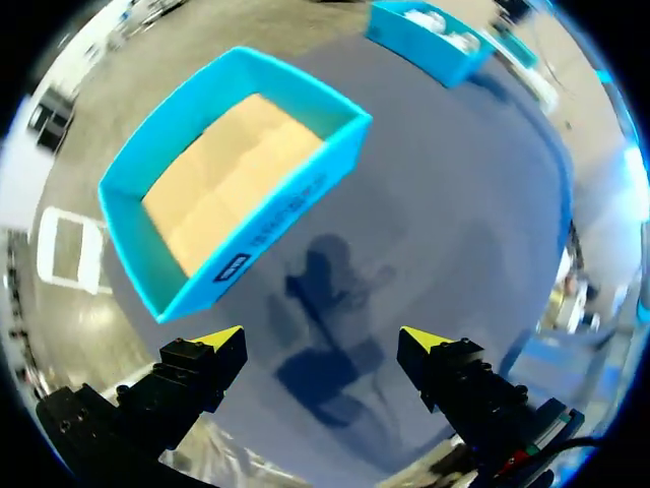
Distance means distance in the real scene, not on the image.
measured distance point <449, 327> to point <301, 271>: 0.302 m
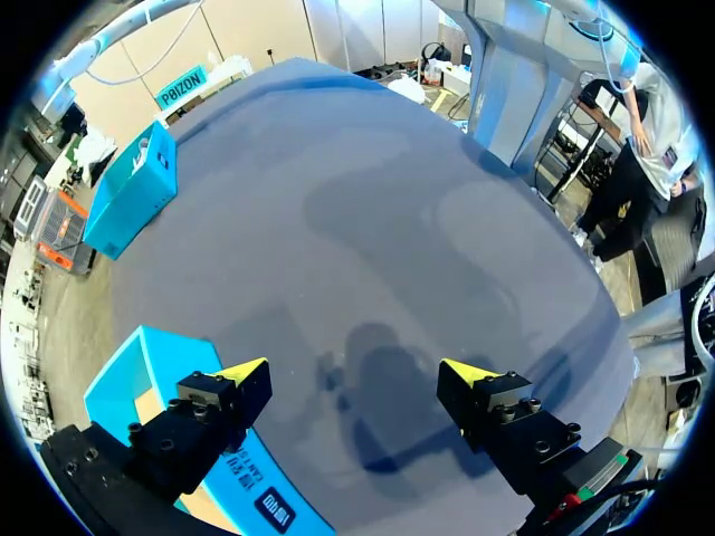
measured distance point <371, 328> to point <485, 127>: 0.765 m
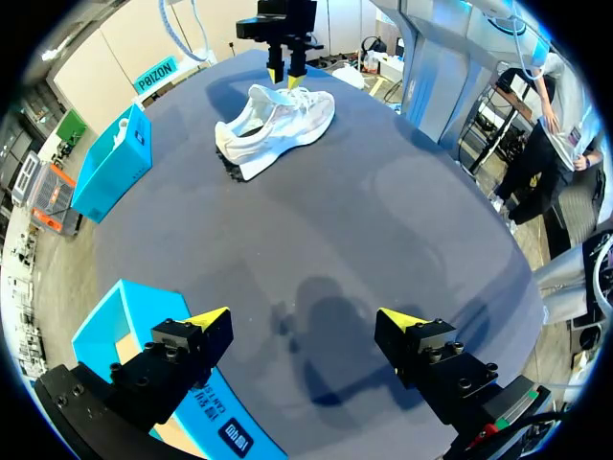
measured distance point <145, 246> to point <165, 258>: 0.084 m
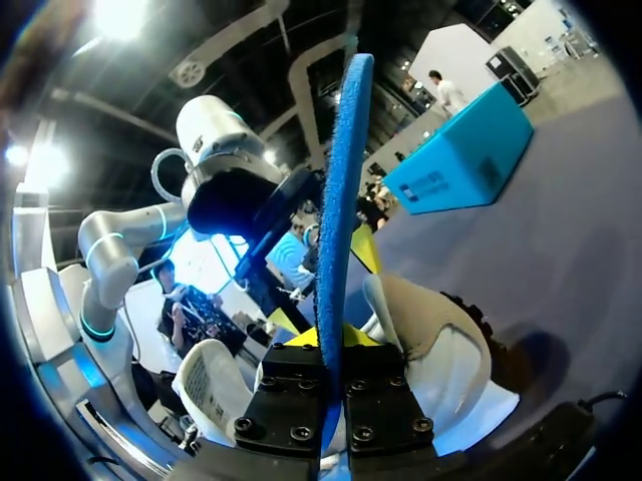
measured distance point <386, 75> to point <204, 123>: 8.193 m
